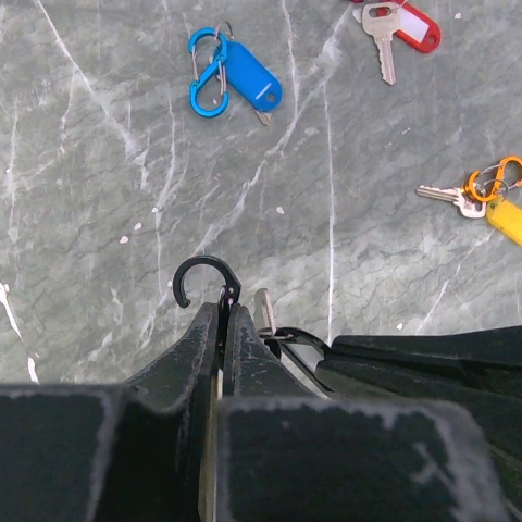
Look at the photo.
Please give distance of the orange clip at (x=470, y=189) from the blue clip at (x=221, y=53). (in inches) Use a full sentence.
Measured in 3D, the distance from the orange clip at (x=470, y=189) to the blue clip at (x=221, y=53) is 7.2in.

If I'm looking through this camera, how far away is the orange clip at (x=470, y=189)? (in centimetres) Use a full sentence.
The orange clip at (x=470, y=189) is at a depth of 28.3cm.

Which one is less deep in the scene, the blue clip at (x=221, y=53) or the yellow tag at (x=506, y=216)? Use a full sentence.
Comparing the blue clip at (x=221, y=53) and the yellow tag at (x=506, y=216), the smaller distance from the camera belongs to the blue clip.

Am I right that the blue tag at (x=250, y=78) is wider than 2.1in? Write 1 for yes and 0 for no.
0

